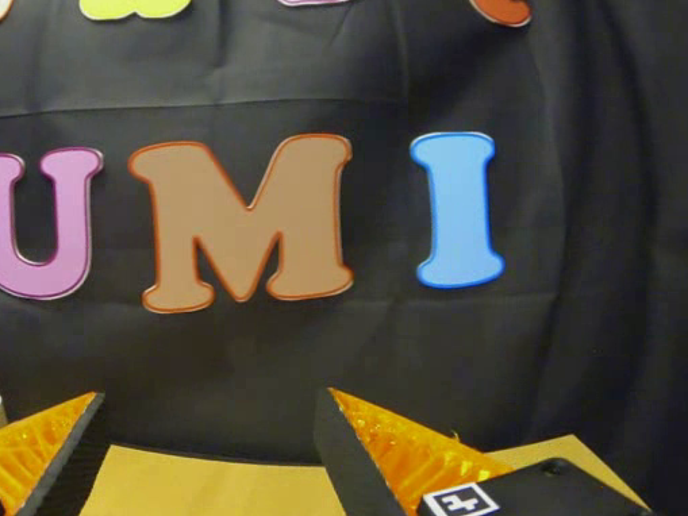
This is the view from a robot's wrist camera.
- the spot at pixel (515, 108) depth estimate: 775 mm
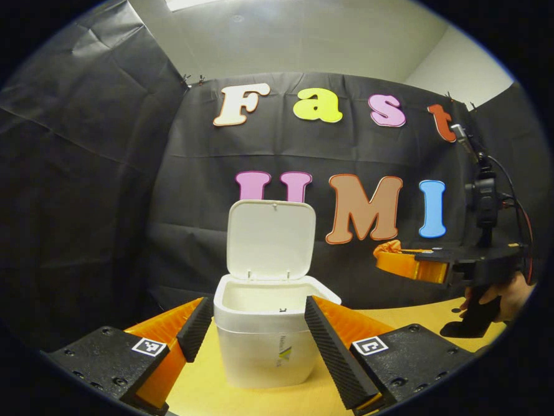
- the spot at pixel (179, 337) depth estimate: 75 mm
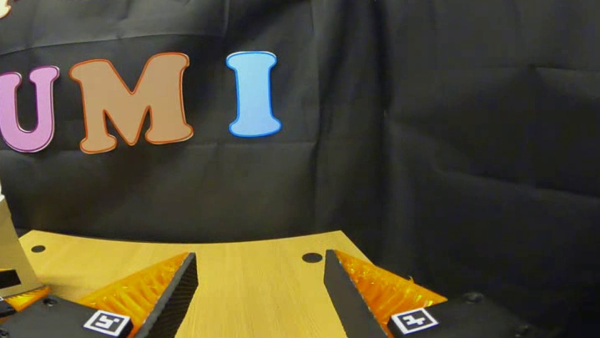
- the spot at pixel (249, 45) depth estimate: 778 mm
